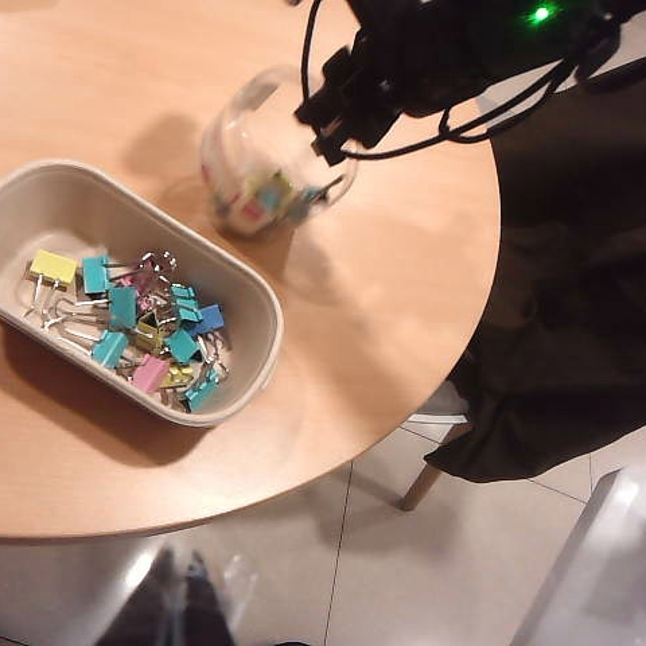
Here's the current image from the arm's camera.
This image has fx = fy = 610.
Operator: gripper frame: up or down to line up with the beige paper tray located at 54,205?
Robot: Move down.
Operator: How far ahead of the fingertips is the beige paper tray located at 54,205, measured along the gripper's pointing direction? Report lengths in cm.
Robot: Still 30.4 cm.
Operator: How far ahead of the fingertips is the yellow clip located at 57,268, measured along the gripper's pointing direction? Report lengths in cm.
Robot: Still 28.1 cm.
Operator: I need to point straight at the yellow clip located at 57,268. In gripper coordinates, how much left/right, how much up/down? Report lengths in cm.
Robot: It's 10.3 cm left and 7.3 cm down.
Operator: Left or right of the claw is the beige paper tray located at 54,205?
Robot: From what I can see, left.
